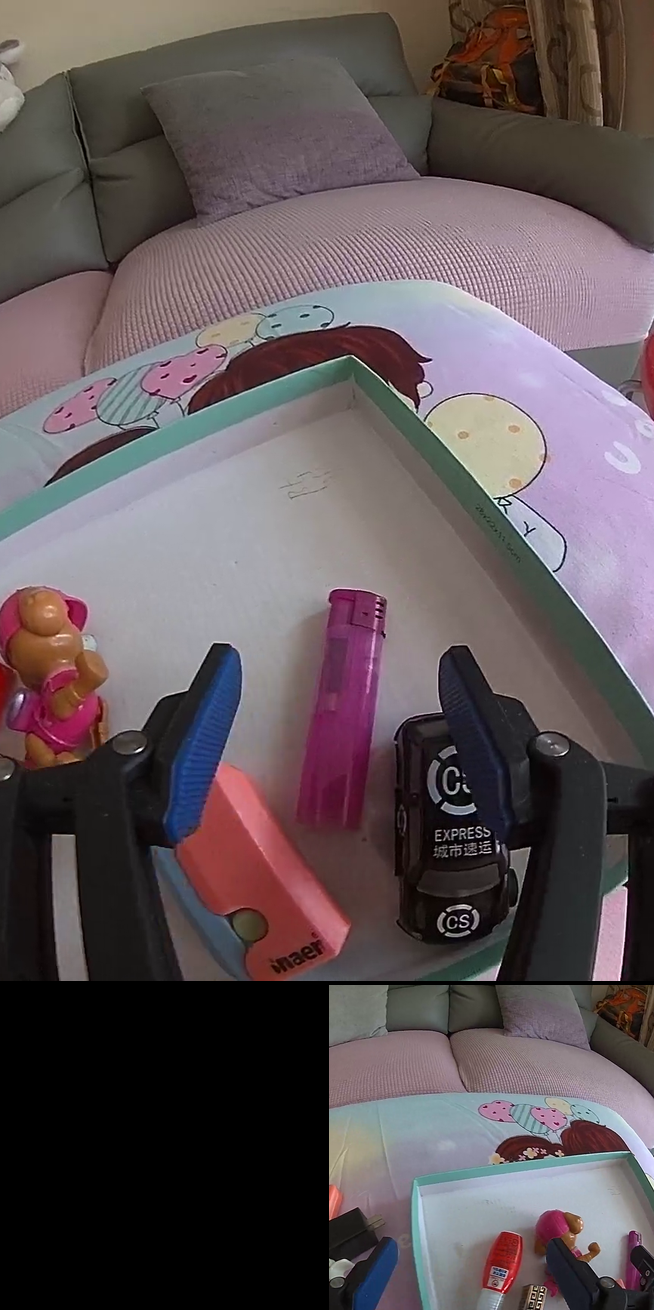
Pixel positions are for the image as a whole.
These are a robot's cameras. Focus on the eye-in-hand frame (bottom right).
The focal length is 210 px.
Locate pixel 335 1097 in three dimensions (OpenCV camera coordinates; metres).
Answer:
(-0.306, -0.116, 0.328)

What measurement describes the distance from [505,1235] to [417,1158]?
0.445 feet

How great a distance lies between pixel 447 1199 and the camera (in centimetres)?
20.0

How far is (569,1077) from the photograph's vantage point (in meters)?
0.49

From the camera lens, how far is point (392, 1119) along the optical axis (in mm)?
277

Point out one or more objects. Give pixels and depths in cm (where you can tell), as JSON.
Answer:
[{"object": "grey sofa", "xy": [420, 1001]}, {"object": "pink-hatted dog figurine", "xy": [556, 1228], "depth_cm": 15.7}, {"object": "teal-rimmed tray", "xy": [417, 1239], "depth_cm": 14.6}]

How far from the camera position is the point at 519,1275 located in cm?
15.8

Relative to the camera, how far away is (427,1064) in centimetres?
45.1

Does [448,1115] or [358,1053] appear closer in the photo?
[448,1115]

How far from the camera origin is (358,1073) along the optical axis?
0.38 metres

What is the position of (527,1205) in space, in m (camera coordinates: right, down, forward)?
(0.038, 0.059, 0.209)

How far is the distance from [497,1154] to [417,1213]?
0.12 meters

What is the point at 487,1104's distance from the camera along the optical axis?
1.089 feet

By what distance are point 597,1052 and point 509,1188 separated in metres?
1.01

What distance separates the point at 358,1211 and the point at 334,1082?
1.253 ft

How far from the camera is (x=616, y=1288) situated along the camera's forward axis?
0.196 ft

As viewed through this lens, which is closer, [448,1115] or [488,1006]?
[448,1115]
